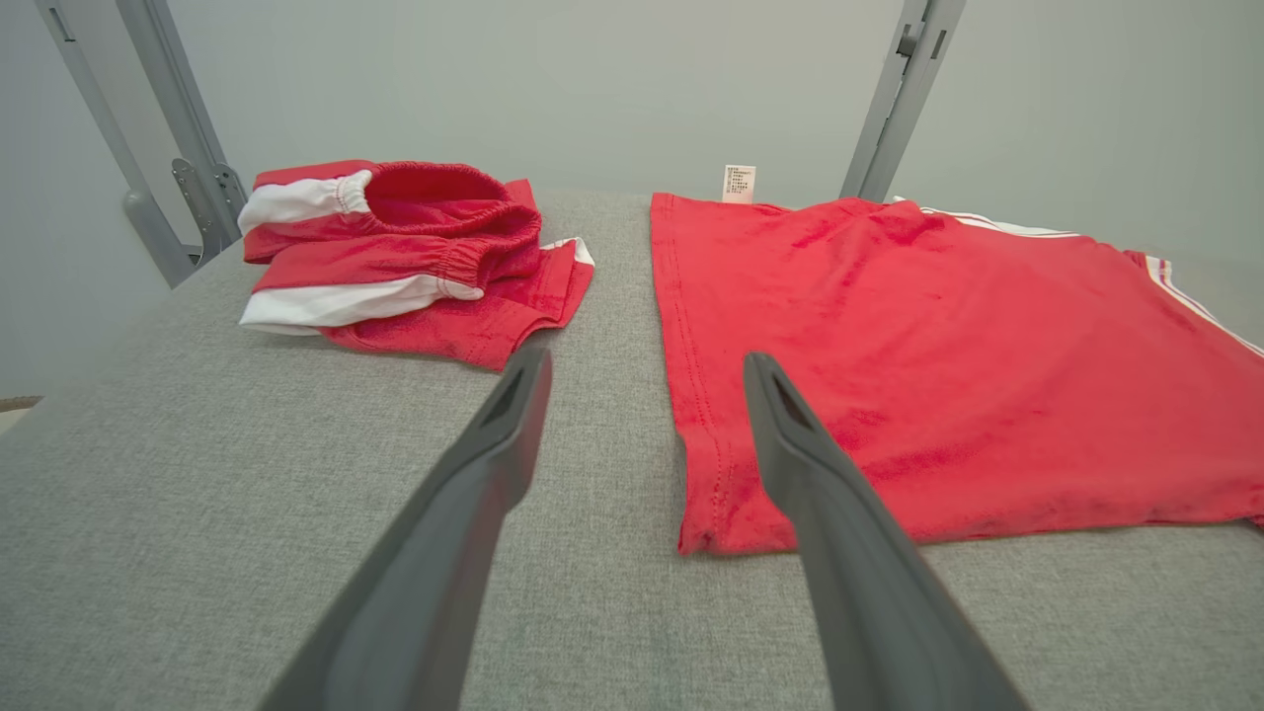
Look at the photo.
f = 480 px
The distance between the lens and the shorts located at x=404, y=258 is 226 millimeters.
The overall length of the shorts located at x=404, y=258 works out to 200 millimeters.
